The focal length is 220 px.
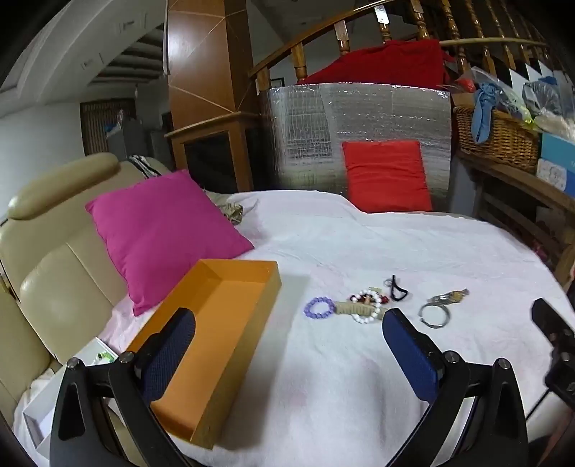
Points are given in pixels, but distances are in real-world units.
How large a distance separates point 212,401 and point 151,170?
0.969m

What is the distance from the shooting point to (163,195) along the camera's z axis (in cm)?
54.2

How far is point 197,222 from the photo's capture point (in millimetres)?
571

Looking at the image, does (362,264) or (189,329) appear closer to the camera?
(189,329)

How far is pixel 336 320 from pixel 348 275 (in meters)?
0.134

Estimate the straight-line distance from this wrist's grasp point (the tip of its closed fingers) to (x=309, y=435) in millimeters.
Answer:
220

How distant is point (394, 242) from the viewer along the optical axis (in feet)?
1.887

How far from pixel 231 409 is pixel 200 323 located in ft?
0.642

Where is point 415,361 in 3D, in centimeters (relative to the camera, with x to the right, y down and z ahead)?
(5.1, 4.5, 6.8)

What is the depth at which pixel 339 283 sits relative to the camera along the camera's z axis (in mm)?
463

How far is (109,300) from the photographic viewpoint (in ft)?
1.386

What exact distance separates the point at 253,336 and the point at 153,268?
0.976 feet

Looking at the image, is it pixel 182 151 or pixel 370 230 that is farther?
pixel 182 151

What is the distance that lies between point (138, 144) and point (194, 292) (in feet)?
14.517

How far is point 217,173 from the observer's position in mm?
1031

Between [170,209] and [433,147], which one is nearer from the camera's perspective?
[170,209]

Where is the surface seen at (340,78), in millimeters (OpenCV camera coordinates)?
(267, -844, 846)

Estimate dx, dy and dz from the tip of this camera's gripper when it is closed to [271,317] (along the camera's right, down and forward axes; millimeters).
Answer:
(-29, 97, 269)

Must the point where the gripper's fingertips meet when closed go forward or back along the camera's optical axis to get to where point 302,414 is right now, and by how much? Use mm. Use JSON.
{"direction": "forward", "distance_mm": 102}

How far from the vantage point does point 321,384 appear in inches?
10.54

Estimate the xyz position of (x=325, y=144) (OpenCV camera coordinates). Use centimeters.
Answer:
(19.7, -53.5, 105.2)

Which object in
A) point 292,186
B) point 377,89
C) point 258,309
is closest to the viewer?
point 258,309

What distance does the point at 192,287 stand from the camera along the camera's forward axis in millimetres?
467

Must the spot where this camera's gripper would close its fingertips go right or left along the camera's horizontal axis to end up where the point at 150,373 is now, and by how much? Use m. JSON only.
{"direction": "left", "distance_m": 0.051}

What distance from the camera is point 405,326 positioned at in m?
0.084

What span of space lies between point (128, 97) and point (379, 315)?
5.731m

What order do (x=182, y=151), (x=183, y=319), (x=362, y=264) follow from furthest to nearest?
(x=182, y=151) → (x=362, y=264) → (x=183, y=319)
